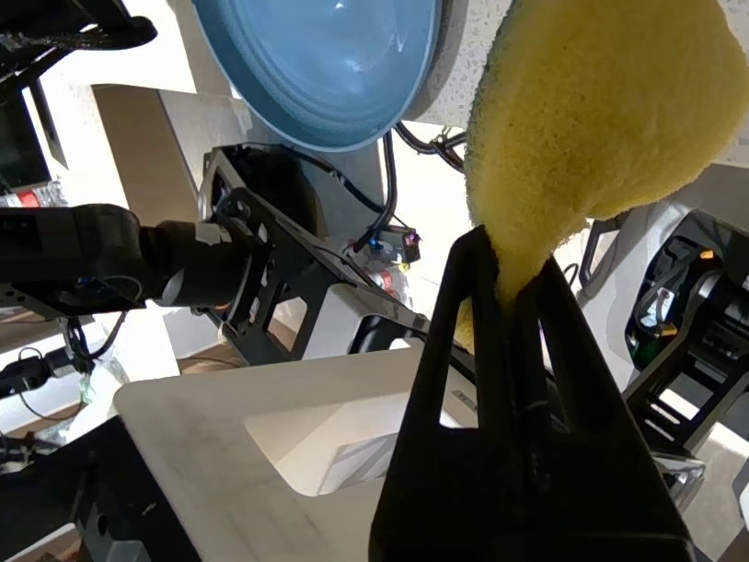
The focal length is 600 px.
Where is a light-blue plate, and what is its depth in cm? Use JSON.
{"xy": [316, 9], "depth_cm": 38.5}
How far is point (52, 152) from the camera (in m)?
1.235
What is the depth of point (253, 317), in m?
0.616
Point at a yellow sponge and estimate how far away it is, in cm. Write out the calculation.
Location: (619, 83)
Edges: (511, 8), (646, 203)
Apparent span = √((646 − 511)² + (203 − 8)²) = 237 px
Actual span ≈ 4.5 cm
Distance from the camera = focal length × actual span ÷ apparent span = 600 × 4.5 ÷ 237 = 11.4 cm
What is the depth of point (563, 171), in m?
0.107
